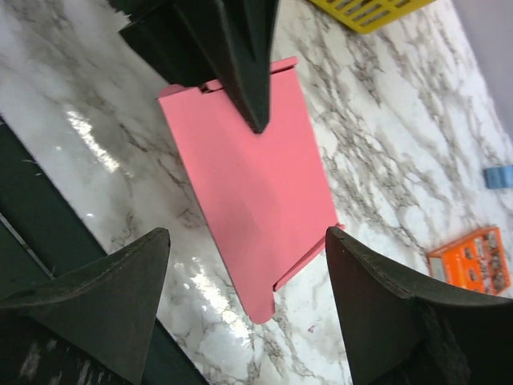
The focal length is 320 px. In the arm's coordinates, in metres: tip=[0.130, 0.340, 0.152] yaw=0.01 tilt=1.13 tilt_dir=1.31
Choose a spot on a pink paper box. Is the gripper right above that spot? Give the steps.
Pink paper box: at (260, 184)
Spot straight below the gripper: (225, 237)
Gap right in the image: about 0.022 m
Gap up in the image: about 0.032 m
Image right, in the arm's axes = (cos(yaw), sin(yaw)) = (cos(0.01), sin(0.01)) = (1.000, 0.010)
Image up, in the arm's axes = (-sin(yaw), cos(yaw)) = (-0.010, 1.000)
Move = gap right * image right + gap up * image up = 0.022 * (1.000, 0.010) + 0.032 * (-0.010, 1.000) = (0.022, 0.032) m
New position = tip + move = (0.130, 0.340) + (0.022, 0.032) = (0.152, 0.372) m
Length of the move = sqrt(0.022^2 + 0.032^2) = 0.039 m
Lined up (within 0.02 m)? 0.039 >= 0.02, so no
